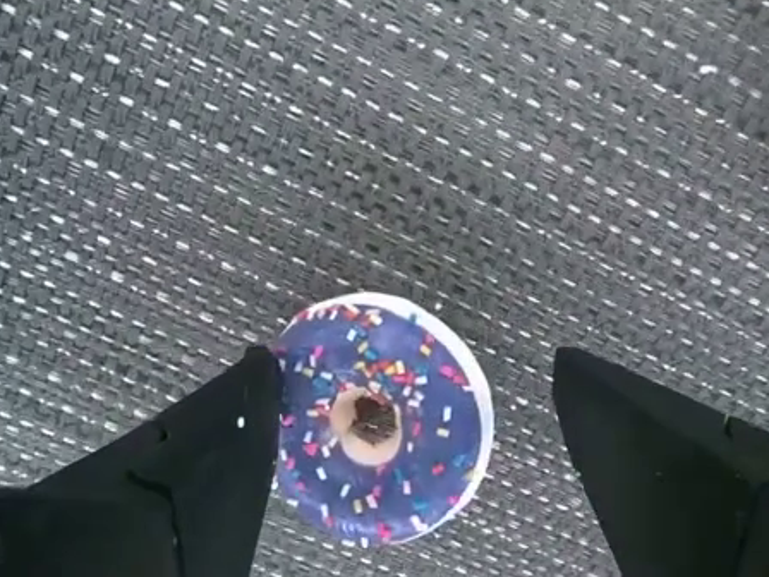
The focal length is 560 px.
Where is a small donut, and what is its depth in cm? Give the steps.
Location: (388, 409)
Edge pixels: (380, 293), (387, 540)
Span in pixels = sqrt((387 - 380)^2 + (540 - 293)^2) = 247 px
Actual span ≈ 4.5 cm
Distance from the camera = focal length * actual span / span in pixels = 560 * 4.5 / 247 = 10.2 cm
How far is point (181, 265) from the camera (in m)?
0.121
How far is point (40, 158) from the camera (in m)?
0.115
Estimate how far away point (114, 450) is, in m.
0.067
